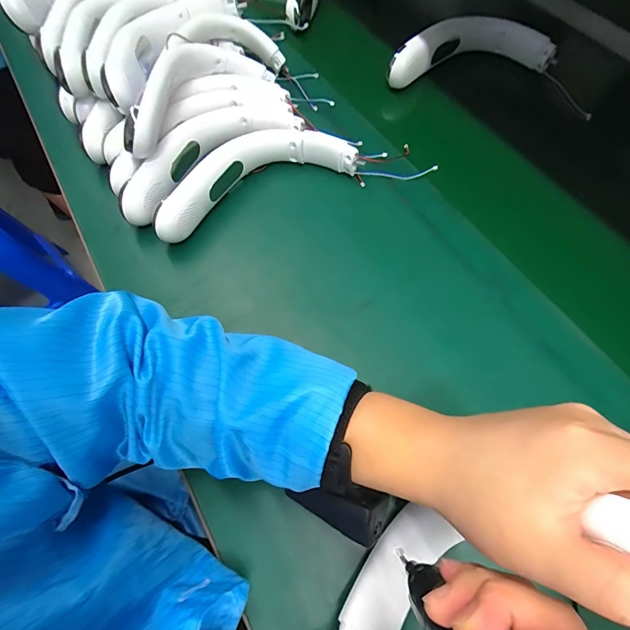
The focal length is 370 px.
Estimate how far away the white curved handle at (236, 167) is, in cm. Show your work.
Edge pixels: (154, 224), (355, 147)
Actual size ≈ 25.2 cm
Apparent size = √((355 − 154)² + (224 − 147)²) = 215 px
Distance from the camera = focal length × actual size / apparent size = 370 × 25.2 / 215 = 43.4 cm
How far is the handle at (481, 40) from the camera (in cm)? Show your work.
Edge pixels: (388, 64), (556, 46)
Actual size ≈ 24.3 cm
Apparent size = √((556 − 388)² + (64 − 46)²) = 169 px
Distance from the camera = focal length × actual size / apparent size = 370 × 24.3 / 169 = 53.2 cm
